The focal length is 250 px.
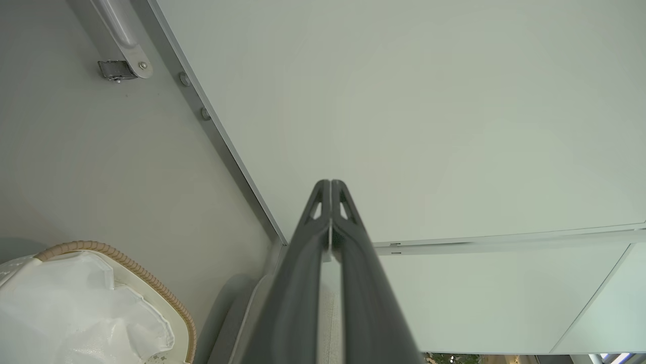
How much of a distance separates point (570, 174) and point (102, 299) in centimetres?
97.5

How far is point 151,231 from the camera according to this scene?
0.514m

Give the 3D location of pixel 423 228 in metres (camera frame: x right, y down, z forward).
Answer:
(0.317, 0.174, 0.776)

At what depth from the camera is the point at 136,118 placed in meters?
0.512

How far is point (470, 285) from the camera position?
2.889 feet

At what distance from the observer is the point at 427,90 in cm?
52.2

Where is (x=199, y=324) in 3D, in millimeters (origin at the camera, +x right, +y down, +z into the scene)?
(-306, 374, 593)

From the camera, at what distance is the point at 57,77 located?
383 mm

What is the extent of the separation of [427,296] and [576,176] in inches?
25.58

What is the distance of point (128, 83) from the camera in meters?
0.505

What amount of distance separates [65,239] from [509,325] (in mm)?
1460

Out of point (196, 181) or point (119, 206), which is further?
point (196, 181)

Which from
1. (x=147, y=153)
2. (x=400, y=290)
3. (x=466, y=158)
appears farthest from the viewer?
(x=400, y=290)

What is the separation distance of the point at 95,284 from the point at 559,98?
0.870 m

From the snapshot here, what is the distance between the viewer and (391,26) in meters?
0.464

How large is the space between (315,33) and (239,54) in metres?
0.177

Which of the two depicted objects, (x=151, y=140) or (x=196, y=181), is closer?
(x=151, y=140)

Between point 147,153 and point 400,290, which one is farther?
point 400,290

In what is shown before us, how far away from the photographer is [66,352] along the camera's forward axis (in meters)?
0.313

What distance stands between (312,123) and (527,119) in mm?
478

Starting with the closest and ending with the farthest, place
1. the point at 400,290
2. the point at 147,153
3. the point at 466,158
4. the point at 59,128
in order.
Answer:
the point at 59,128, the point at 147,153, the point at 466,158, the point at 400,290

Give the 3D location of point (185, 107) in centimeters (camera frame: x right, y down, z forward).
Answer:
(-36.7, -17.7, 64.9)

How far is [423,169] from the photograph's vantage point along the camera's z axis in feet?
2.113
